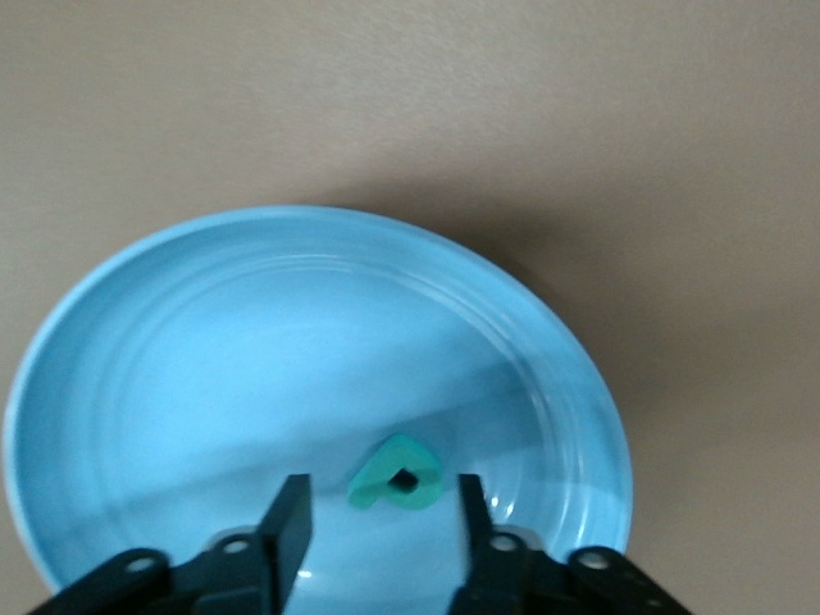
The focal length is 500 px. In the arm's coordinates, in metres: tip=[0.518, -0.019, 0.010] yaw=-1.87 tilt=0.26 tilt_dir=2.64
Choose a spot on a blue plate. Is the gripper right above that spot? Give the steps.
Blue plate: at (251, 346)
Going straight down, the gripper lands at: (384, 491)
Offset right in the image ≈ -0.043 m
Offset up in the image ≈ 0.051 m
Image right, in the arm's axes = (cos(yaw), sin(yaw)) = (cos(-1.87), sin(-1.87)) = (-0.295, -0.956)
Image up, in the arm's axes = (-sin(yaw), cos(yaw)) = (0.956, -0.295)
Move = offset right · image right + offset up · image up = -0.043 · (-0.295, -0.956) + 0.051 · (0.956, -0.295) = (0.061, 0.026) m
Goal = tip + move = (0.518, -0.019) + (0.061, 0.026) = (0.579, 0.007) m
Length of the move = √(0.061² + 0.026²) = 0.066 m
Lined up (within 0.02 m)? 0.066 ≥ 0.02, so no
